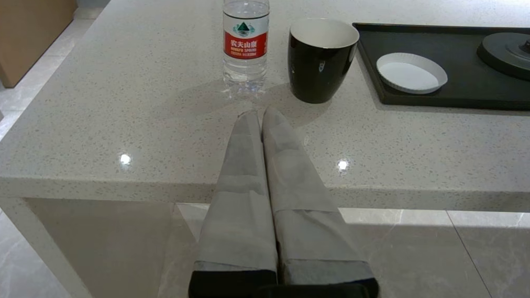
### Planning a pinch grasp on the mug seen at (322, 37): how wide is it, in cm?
approximately 8.2 cm

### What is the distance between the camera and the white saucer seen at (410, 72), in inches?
approximately 21.1 in

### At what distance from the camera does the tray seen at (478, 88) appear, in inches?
approximately 20.4 in

